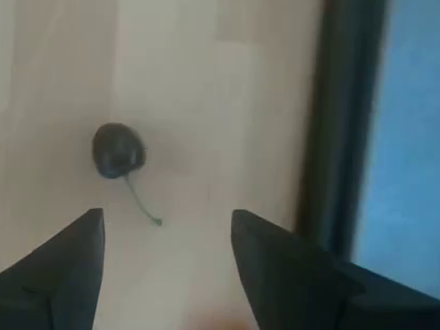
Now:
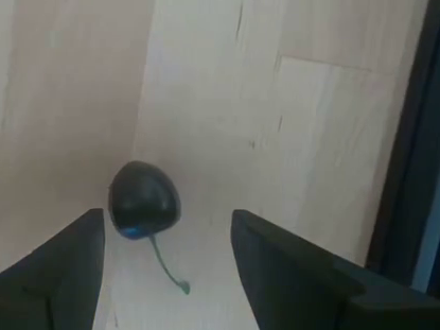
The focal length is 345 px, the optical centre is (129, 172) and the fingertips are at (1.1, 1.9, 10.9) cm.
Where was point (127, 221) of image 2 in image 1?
[107, 165]
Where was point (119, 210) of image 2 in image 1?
[100, 158]
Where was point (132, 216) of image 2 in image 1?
[110, 162]
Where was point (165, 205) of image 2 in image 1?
[135, 151]
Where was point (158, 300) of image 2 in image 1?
[137, 231]
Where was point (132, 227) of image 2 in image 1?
[110, 170]
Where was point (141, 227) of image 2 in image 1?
[118, 169]
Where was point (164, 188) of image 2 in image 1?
[134, 139]
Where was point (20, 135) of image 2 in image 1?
[23, 110]
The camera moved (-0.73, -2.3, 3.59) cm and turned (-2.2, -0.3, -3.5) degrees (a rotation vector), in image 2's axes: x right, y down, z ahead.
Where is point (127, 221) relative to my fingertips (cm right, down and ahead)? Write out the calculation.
Same point in image 1: (107, 165)
Lens distortion: small
With the camera's turn undone = (107, 165) rotated by (2.2, 0.3, 3.5) degrees = (110, 150)
Disparity in y = 150 − 221 = -71 px
Pixels from centre = 150 − 172 = -22 px
Depth = (focal length × move down − pixels from centre × move ahead) ÷ disparity = (345 × (-2.3) − (-22) × 3.59) ÷ (-71) = (-793.5 − (-78.98)) ÷ (-71) = -714.52 ÷ (-71) = 10.1 cm
Right of the camera = (x − centre x) × depth ÷ focal length = (127 − 129) × 10.1 ÷ 345 = -0.1 cm
Down from the camera = (y − centre y) × depth ÷ focal length = (221 − 172) × 10.1 ÷ 345 = 1.4 cm
Offset = (right, down, depth) − fingertips = (-0.1, 1.4, 10.1) − (1.1, 1.9, 10.9) = (-1.2, -0.5, -0.8) cm
Between the fingers? yes
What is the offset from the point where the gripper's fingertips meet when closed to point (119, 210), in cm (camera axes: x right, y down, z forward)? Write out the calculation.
Same point in image 1: (100, 158)
Lens distortion: small
With the camera's turn undone = (100, 158) rotated by (2.2, 0.3, 3.5) degrees = (103, 143)
Disparity in y = 143 − 210 = -67 px
Pixels from centre = 143 − 172 = -29 px
Depth = (focal length × move down − pixels from centre × move ahead) ÷ disparity = (345 × (-2.3) − (-29) × 3.59) ÷ (-67) = (-793.5 − (-104.11)) ÷ (-67) = -689.39 ÷ (-67) = 10.3 cm
Right of the camera = (x − centre x) × depth ÷ focal length = (119 − 129) × 10.3 ÷ 345 = -0.3 cm
Down from the camera = (y − centre y) × depth ÷ focal length = (210 − 172) × 10.3 ÷ 345 = 1.1 cm
Offset = (right, down, depth) − fingertips = (-0.3, 1.1, 10.3) − (1.1, 1.9, 10.9) = (-1.4, -0.8, -0.6) cm
Between the fingers? yes
